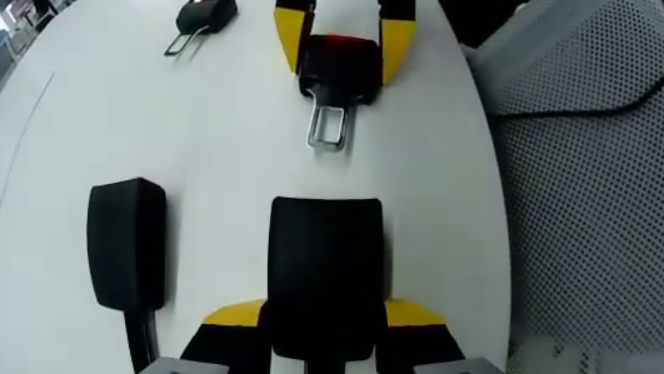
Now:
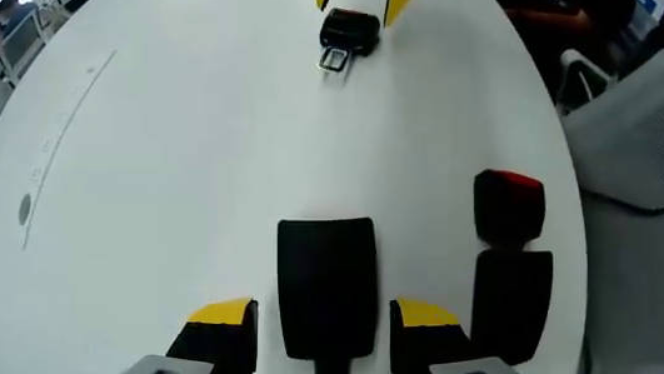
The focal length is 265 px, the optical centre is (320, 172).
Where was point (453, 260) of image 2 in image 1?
[264, 216]
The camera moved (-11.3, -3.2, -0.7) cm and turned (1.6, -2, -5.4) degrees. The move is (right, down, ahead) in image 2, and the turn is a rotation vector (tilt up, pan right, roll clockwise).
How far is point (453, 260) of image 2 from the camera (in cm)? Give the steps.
Match in image 1: (264, 216)
Lens distortion: too large to triangulate
Depth ≈ 14.9 cm
